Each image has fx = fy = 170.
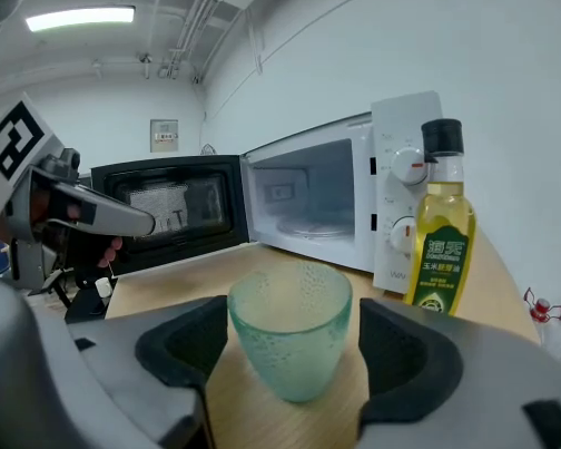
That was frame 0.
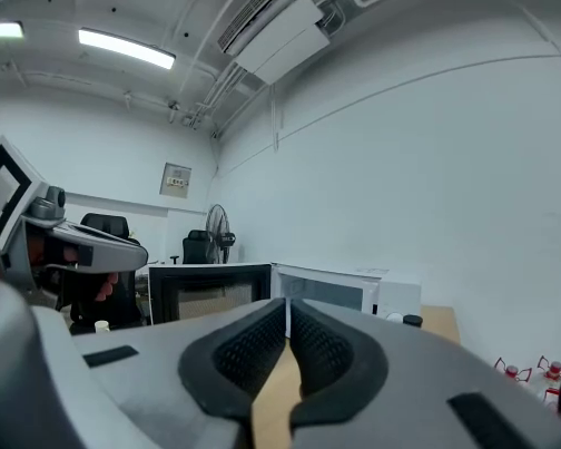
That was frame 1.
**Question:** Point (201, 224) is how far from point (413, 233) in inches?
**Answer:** approximately 114.3 inches

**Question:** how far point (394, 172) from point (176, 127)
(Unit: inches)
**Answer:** approximately 128.2 inches

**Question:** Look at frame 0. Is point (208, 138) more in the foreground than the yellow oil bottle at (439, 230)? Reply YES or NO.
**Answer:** NO

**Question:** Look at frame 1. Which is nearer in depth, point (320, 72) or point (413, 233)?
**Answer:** point (413, 233)

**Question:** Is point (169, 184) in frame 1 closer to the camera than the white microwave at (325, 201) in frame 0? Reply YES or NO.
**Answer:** NO

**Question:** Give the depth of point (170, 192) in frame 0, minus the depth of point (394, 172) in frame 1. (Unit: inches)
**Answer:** -19.2 inches

